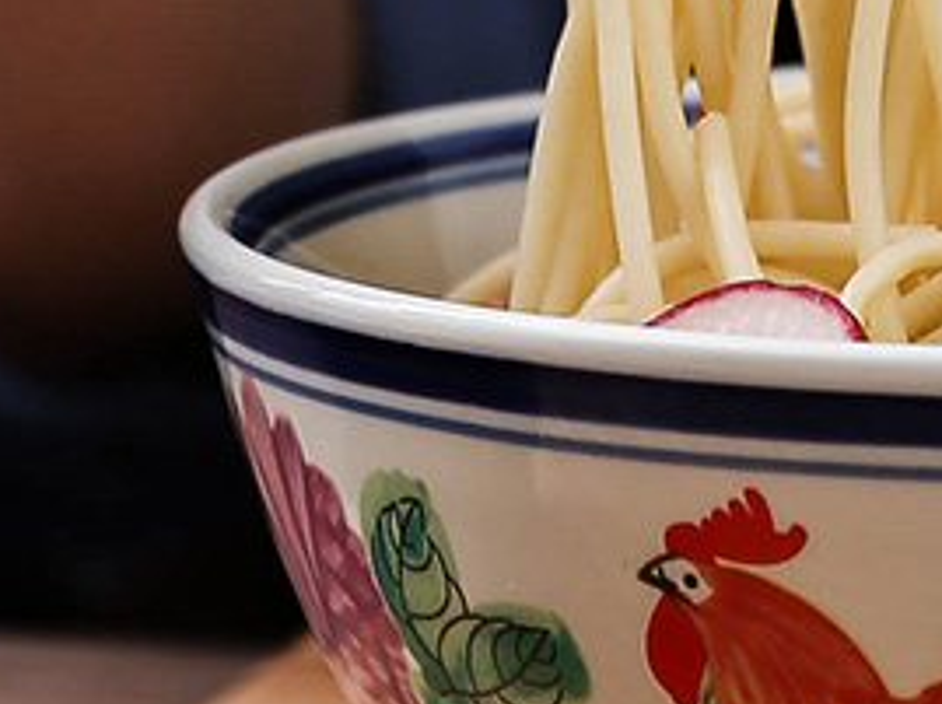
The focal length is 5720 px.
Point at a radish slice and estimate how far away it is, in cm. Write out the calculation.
Position in the image: (768, 313)
Opposite edges: (649, 316), (866, 327)
Size in the image = sqrt((866 - 649)^2 + (327 - 316)^2) = 217 px
Real size: about 2.3 cm
Distance = focal length * real size / size in the image = 5720 * 2.3 / 217 = 60.6 cm
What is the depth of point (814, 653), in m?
0.556
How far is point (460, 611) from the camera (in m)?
0.576
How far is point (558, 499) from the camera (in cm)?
56.1
